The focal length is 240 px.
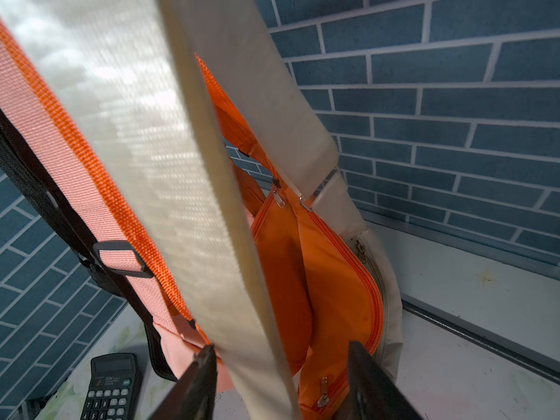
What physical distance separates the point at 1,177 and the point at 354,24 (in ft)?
2.05

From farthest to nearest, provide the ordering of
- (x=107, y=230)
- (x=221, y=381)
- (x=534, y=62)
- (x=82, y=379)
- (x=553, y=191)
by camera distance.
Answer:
(x=82, y=379) > (x=553, y=191) > (x=534, y=62) > (x=221, y=381) > (x=107, y=230)

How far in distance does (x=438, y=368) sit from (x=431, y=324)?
0.06m

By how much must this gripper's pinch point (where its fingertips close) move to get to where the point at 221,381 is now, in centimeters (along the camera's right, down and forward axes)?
(-4.9, 8.4, 10.4)

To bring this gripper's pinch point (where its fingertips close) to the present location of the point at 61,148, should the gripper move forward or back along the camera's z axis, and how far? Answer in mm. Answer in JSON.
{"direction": "forward", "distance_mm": 38}

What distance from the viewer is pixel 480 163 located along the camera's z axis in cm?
32.3

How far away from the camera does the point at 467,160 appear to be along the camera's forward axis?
0.33 meters

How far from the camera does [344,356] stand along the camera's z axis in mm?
258

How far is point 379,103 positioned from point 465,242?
28.4 cm

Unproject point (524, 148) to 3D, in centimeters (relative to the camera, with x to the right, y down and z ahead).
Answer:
(28.3, -6.7, 28.2)

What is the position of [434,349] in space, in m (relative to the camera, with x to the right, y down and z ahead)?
(0.226, 0.191, 0.344)

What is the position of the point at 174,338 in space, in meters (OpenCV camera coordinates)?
(-0.086, 0.099, 0.188)

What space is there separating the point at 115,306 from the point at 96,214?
24.93 inches

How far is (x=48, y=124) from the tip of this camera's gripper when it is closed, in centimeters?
16.1

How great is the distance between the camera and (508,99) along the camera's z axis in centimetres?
25.8

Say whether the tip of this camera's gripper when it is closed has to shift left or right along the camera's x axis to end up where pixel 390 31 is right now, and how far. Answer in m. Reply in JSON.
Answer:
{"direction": "right", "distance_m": 0.125}

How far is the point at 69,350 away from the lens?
0.56 m

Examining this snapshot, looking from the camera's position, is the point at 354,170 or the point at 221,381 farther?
the point at 354,170

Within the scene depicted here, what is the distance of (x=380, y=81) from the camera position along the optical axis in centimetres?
31.8

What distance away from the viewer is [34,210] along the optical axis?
460 mm

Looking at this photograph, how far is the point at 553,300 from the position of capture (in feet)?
1.11

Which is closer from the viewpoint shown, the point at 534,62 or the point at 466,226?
the point at 534,62

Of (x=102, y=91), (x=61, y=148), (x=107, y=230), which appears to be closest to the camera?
(x=102, y=91)

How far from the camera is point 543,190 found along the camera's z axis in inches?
11.94

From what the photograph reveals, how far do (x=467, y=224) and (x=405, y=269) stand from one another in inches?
4.84

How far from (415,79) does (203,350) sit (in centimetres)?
34.4

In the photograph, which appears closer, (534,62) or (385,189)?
(534,62)
